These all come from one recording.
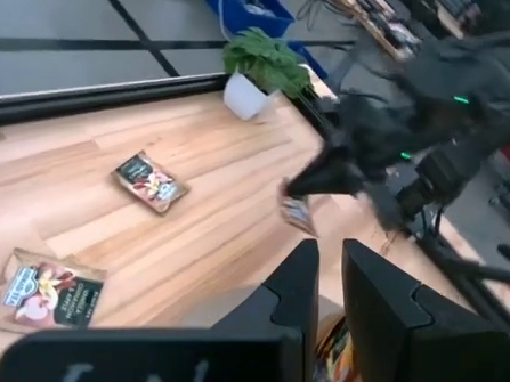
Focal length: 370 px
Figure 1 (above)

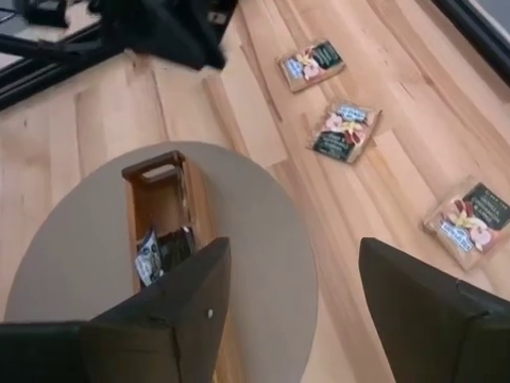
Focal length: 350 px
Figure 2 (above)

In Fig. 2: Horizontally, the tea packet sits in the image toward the right.
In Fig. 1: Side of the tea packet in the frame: left.
